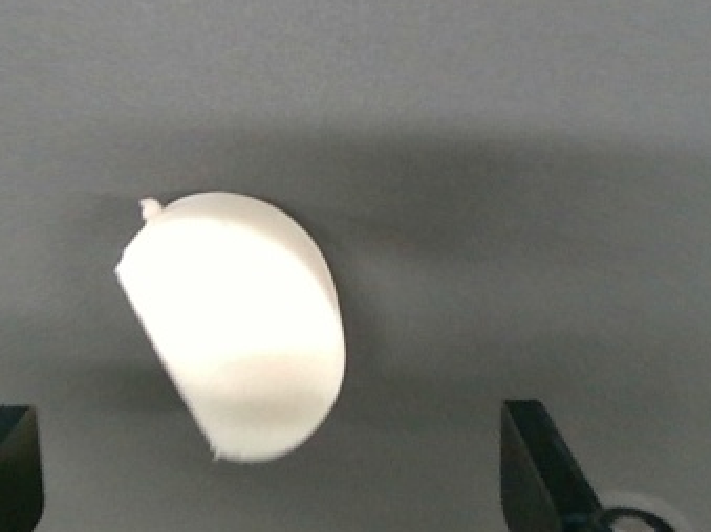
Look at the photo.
how far do I still have to push forward to be even with the bun
I need it in inches. No need to be exact. Digits only.
Answer:
1
To point directly at the bun, which way does the arm need to shift in the wrist camera view, upward or downward?
Answer:
up
